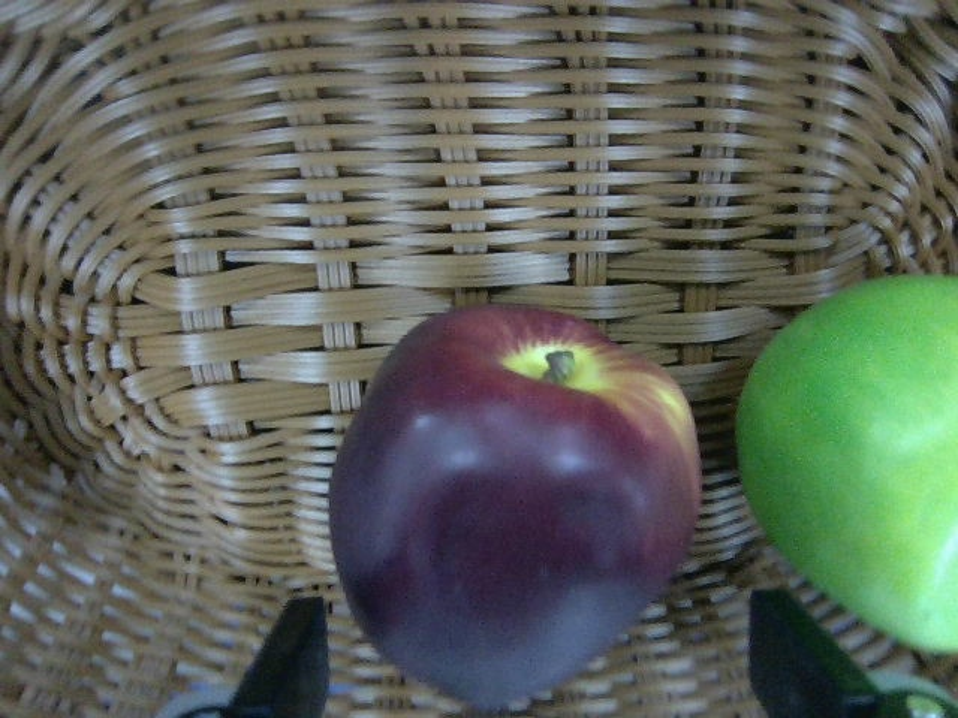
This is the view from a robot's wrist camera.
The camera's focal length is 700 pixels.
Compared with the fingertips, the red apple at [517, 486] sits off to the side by 0.5 cm to the left.
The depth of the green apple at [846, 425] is 14.3 cm.
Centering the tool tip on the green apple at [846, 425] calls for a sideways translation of 6.3 cm to the right.
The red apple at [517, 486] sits 12.3 cm from the camera.
